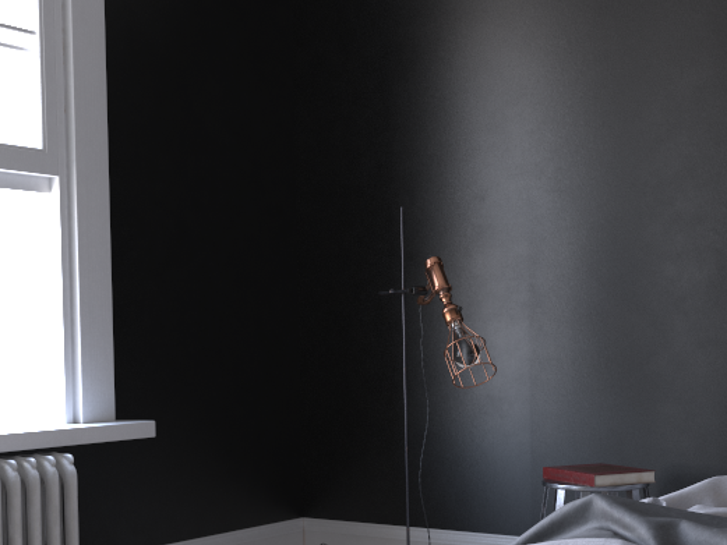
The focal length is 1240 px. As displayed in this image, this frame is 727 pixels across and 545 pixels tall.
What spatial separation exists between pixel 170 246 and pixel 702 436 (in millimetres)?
2449

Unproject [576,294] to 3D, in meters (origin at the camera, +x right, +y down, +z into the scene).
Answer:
(0.93, 0.10, 5.40)

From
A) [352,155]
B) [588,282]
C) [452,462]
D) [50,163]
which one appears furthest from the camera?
[352,155]

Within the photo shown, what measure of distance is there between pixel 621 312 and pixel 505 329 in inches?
22.2

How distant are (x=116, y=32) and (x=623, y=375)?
2614 millimetres

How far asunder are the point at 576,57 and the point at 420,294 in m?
1.29

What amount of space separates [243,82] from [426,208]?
1081 millimetres

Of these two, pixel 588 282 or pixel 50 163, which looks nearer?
pixel 50 163

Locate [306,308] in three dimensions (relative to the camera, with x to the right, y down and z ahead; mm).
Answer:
(-290, 186, 6276)

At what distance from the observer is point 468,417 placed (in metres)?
5.69

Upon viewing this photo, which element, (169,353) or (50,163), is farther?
(169,353)

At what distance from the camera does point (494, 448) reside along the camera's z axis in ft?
18.4

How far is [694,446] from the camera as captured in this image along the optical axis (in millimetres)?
5061

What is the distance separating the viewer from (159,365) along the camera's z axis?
18.0ft

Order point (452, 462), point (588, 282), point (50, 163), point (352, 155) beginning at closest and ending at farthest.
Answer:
point (50, 163), point (588, 282), point (452, 462), point (352, 155)

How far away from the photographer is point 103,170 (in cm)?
510

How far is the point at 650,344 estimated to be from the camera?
5.19 meters

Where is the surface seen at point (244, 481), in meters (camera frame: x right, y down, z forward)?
(-0.57, 1.01, 5.90)

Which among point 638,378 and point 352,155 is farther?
point 352,155

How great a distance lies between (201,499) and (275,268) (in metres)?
1.23

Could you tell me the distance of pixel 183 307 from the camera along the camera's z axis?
5629mm

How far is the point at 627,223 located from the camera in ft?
17.3

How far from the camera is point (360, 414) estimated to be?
6054 millimetres
